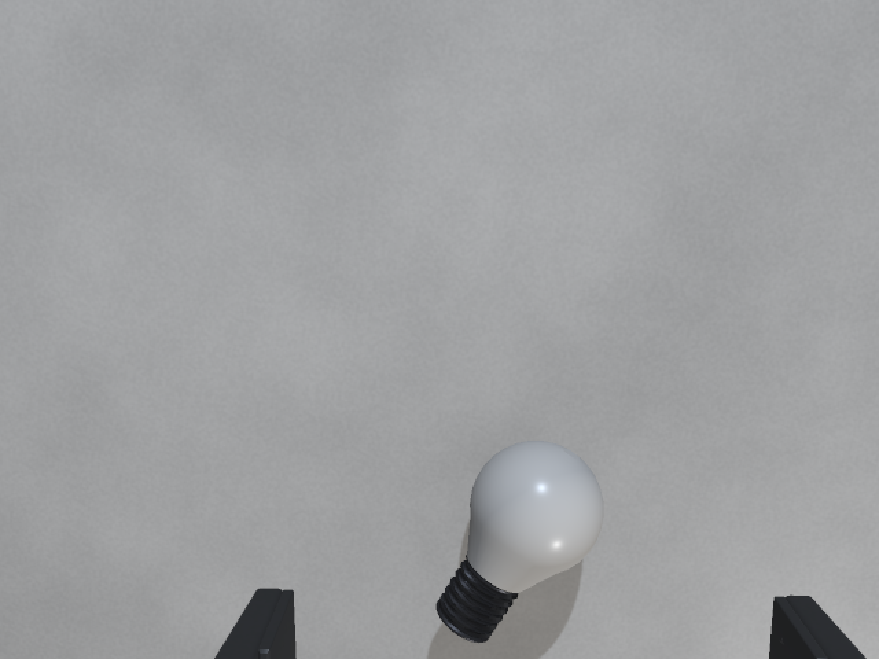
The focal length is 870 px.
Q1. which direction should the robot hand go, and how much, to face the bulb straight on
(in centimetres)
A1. Approximately 0.1 cm left and 1.3 cm up.

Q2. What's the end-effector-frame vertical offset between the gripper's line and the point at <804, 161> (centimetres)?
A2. Offset is 7.4 cm up.

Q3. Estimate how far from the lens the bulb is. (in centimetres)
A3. It's roughly 14.5 cm from the lens.

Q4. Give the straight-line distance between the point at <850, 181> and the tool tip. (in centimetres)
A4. The gap is 9.7 cm.

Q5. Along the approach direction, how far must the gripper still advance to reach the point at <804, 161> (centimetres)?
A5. Estimated 3.4 cm.

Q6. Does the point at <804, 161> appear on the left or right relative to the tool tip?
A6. My answer: right.

